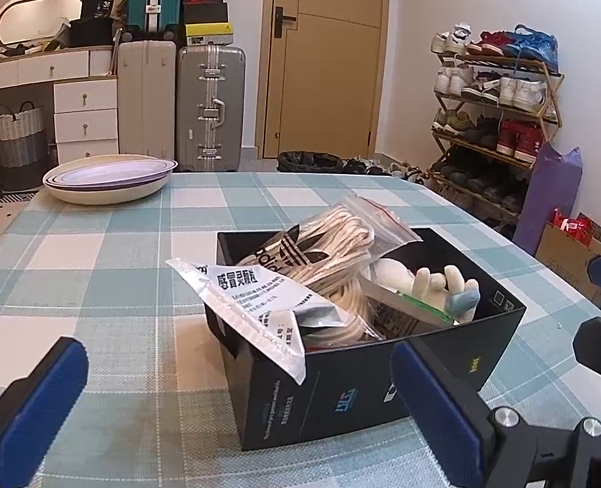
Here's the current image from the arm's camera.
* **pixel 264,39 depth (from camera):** 2.08 m
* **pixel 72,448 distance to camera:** 0.14 m
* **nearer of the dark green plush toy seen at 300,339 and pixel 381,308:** not in view
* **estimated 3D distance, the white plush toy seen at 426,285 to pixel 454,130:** 1.67 m
